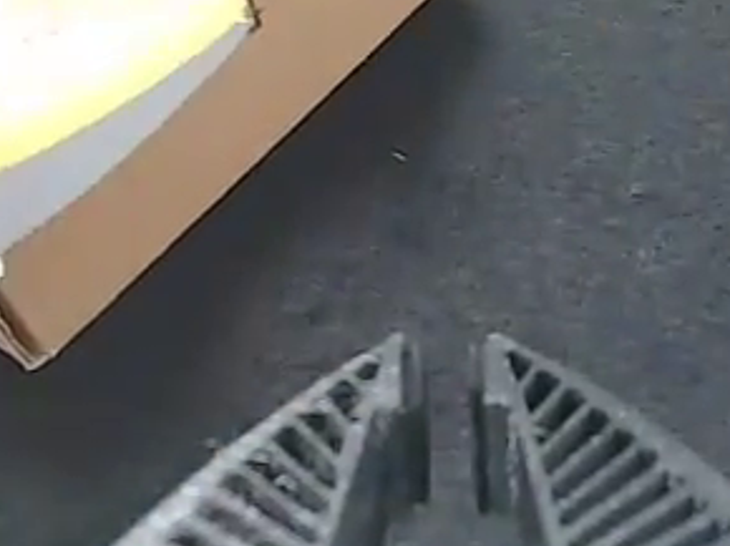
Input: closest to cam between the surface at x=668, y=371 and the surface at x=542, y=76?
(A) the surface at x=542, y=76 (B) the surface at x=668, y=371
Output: (B)
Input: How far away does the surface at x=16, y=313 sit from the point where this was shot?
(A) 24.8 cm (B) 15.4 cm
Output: (A)
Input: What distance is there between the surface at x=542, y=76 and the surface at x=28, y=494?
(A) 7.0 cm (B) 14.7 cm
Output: (B)
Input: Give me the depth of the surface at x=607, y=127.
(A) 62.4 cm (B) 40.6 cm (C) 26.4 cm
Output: (C)
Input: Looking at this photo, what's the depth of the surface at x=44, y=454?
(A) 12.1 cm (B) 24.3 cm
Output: (B)
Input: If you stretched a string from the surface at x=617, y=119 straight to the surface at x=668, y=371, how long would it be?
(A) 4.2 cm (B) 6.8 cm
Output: (B)
